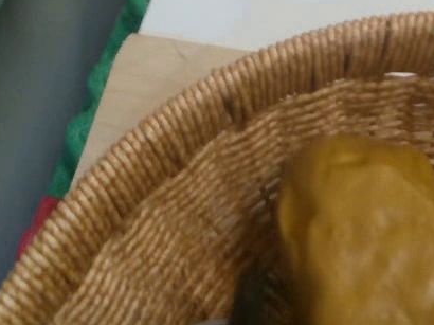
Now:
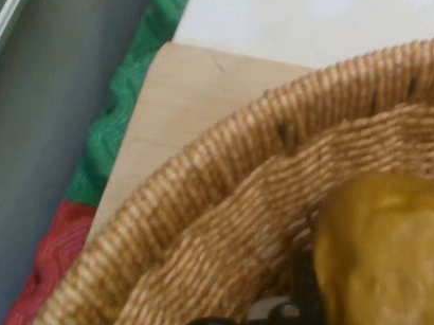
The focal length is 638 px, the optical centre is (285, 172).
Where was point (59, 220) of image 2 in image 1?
[41, 215]
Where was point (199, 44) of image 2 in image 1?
[162, 36]
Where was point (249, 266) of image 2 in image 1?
[208, 236]
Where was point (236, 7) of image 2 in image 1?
[196, 0]
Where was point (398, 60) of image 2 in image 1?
[332, 38]
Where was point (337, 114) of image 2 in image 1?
[279, 90]
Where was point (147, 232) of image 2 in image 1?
[106, 201]
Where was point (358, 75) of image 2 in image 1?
[296, 53]
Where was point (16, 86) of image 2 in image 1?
out of view
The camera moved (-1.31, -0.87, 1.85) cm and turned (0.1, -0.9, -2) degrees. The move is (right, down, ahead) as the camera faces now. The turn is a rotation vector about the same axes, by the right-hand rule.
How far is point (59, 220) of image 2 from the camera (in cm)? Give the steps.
Same point in image 1: (41, 215)
Lens distortion: small
Without the rotation = (41, 215) rotated by (-0.1, 0.9, 2) degrees = (51, 208)
Parallax in y = 208 - 220 = -12 px
Pixels from centre = 208 - 172 = 36 px
Depth = (focal length × move down - pixels from centre × move ahead) / parallax = (638 × (-0.87) - 36 × 1.85) / (-12) = (-555.06 - 66.6) / (-12) = -621.66 / (-12) = 51.8 cm
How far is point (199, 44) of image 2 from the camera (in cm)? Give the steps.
Same point in image 1: (162, 36)
Lens distortion: small
Without the rotation = (162, 36) rotated by (-0.1, 0.9, 2) degrees = (177, 34)
Parallax in x = 177 - 199 = -22 px
Pixels from centre = 177 - 285 = -108 px
Depth = (focal length × move right - pixels from centre × move ahead) / parallax = (638 × (-1.31) - (-108) × 1.85) / (-22) = (-835.78 - (-199.8)) / (-22) = -635.98 / (-22) = 28.9 cm
